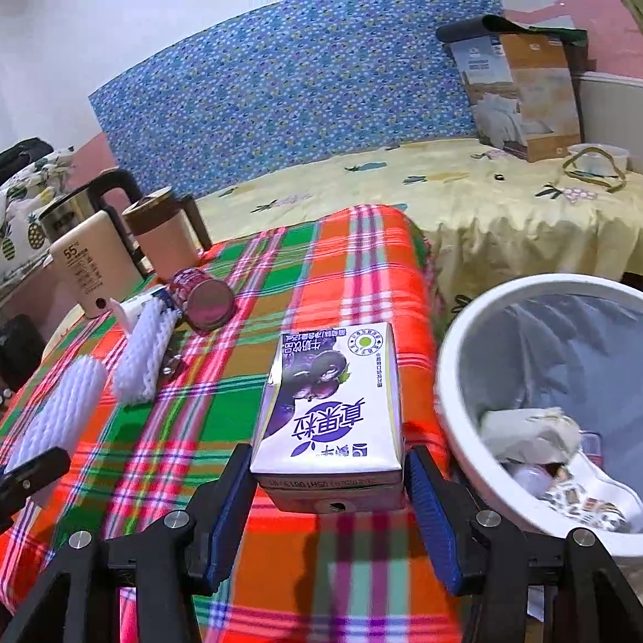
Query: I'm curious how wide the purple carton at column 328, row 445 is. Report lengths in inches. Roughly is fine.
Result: 2 in
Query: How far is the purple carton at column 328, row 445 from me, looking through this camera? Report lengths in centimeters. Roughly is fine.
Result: 11 cm
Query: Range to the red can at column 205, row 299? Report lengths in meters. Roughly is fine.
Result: 0.31 m
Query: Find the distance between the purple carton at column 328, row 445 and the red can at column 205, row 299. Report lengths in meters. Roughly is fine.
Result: 0.25 m
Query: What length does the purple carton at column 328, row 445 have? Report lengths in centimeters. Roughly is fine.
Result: 7 cm
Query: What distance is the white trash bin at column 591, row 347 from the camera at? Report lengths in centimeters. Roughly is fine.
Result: 25 cm
